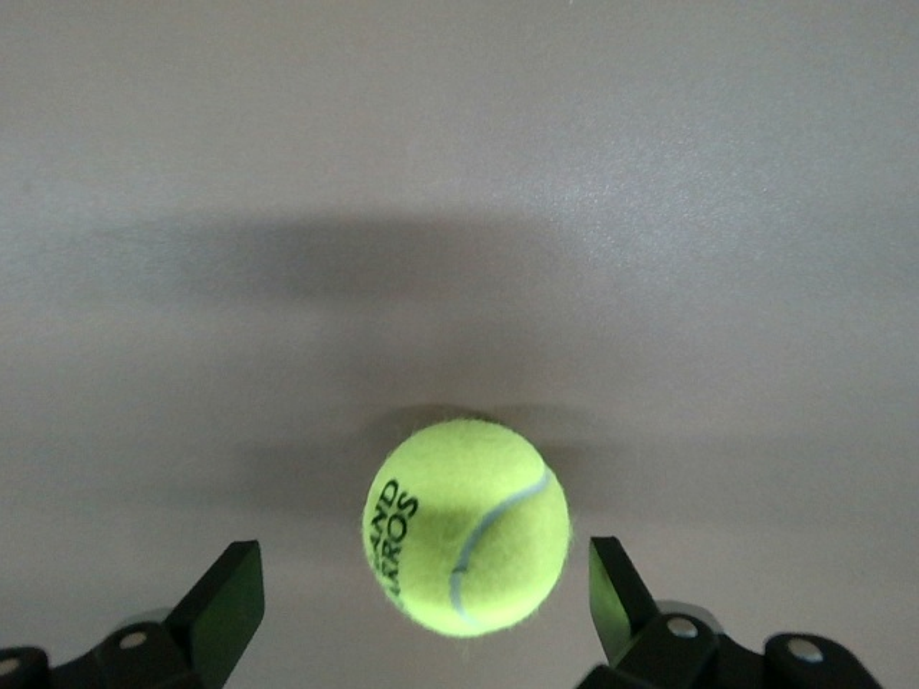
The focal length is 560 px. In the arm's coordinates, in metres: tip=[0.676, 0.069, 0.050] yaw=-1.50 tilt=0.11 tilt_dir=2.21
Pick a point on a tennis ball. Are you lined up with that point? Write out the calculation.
Tennis ball: pixel (467, 524)
Where the gripper would land: (426, 549)
Gap right in the picture: about 0.013 m
Gap up in the picture: about 0.015 m
Picture right, in the arm's axes = (cos(yaw), sin(yaw)) = (cos(-1.50), sin(-1.50)) = (0.071, -0.997)
Picture up, in the arm's axes = (-sin(yaw), cos(yaw)) = (0.997, 0.071)
Move = gap right * picture right + gap up * picture up = 0.013 * (0.071, -0.997) + 0.015 * (0.997, 0.071) = (0.016, -0.012) m
Target = tip + move = (0.676, 0.069) + (0.016, -0.012) = (0.692, 0.057) m
Length of the move = sqrt(0.016^2 + (-0.012)^2) = 0.02000 m
Lined up (within 0.02 m)? 0.02000 >= 0.02, so no
